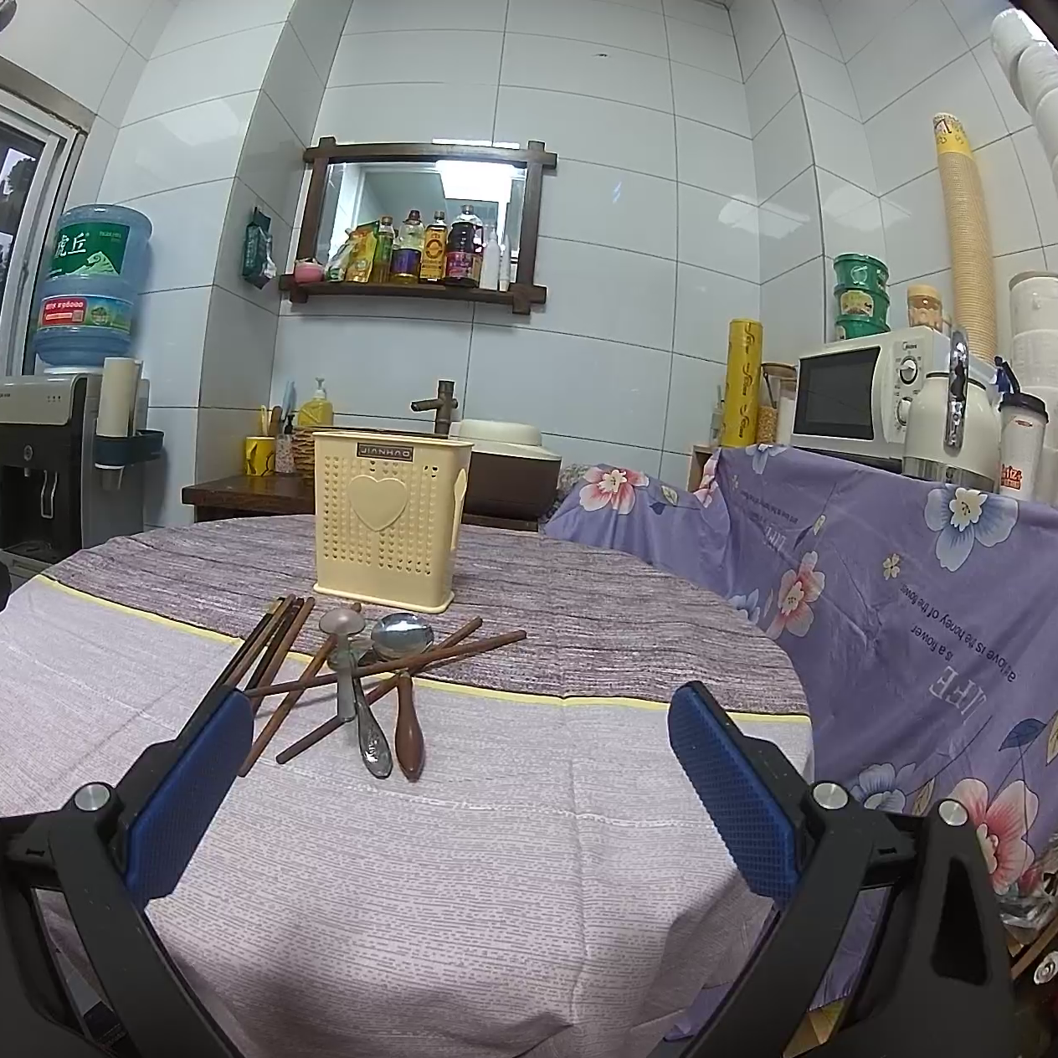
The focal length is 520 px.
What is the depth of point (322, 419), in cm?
139.5
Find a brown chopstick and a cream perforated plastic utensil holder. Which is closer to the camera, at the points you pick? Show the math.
Brown chopstick: at (382, 689), depth ≈ 31.9 cm
Cream perforated plastic utensil holder: at (386, 493), depth ≈ 45.2 cm
Depths: 31.9 < 45.2
Answer: brown chopstick
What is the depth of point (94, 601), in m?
0.385
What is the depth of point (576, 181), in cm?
126.0
